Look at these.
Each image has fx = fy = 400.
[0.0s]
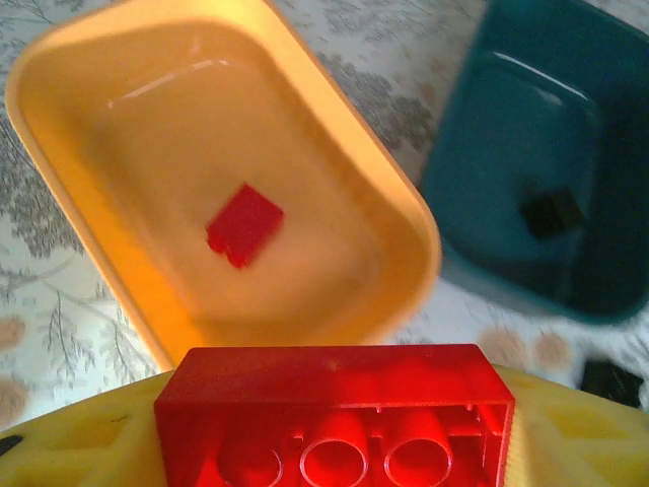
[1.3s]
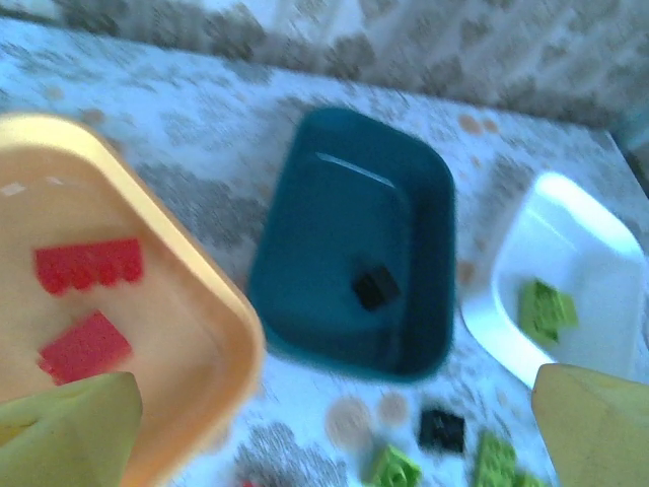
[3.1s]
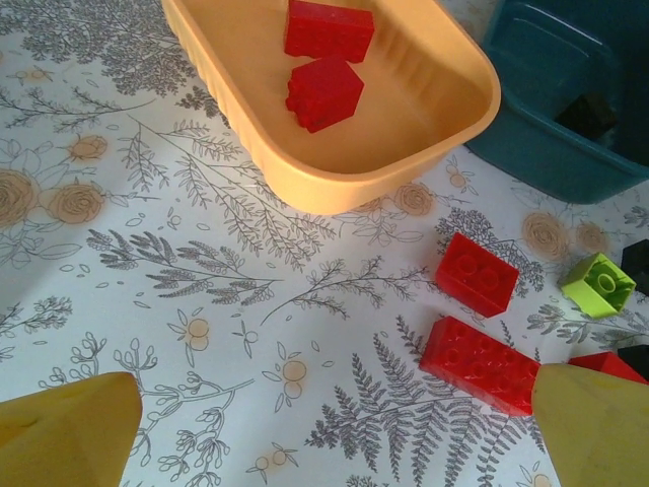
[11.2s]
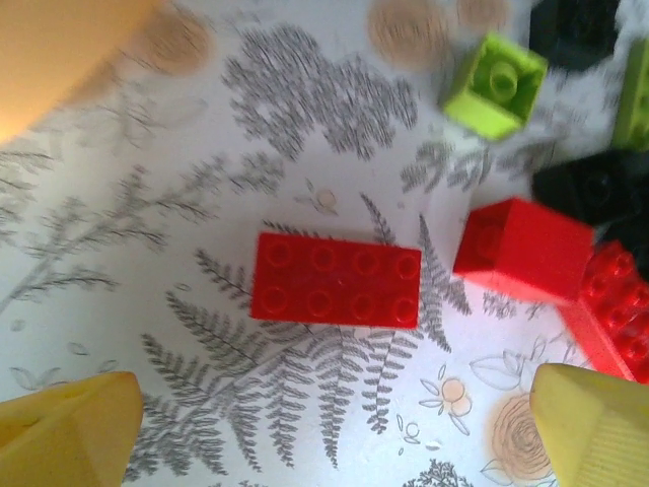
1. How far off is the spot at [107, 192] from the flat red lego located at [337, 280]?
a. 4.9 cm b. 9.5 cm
b
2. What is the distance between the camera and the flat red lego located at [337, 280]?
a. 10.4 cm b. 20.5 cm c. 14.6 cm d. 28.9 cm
c
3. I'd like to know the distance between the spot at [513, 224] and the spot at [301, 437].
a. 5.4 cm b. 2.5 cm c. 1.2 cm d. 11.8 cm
d
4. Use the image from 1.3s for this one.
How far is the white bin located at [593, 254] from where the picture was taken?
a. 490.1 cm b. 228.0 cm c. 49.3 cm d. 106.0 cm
c
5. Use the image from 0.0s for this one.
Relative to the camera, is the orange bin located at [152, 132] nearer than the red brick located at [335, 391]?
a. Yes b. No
b
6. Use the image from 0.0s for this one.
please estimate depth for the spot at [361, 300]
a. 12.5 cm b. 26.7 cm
b
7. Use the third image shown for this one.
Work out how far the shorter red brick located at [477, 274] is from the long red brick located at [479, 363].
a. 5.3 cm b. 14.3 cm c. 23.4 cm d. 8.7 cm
a
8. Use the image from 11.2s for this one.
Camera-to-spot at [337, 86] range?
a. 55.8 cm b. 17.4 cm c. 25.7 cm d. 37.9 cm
b
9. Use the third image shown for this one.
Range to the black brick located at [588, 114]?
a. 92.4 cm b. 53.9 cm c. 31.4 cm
c
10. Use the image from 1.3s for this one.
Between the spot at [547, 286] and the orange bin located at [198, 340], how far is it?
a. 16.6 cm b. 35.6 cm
b
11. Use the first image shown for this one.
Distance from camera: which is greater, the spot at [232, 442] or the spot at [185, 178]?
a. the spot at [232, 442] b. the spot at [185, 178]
b
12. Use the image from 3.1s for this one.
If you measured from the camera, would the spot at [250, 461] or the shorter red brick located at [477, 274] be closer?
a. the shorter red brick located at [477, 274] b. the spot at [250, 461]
b
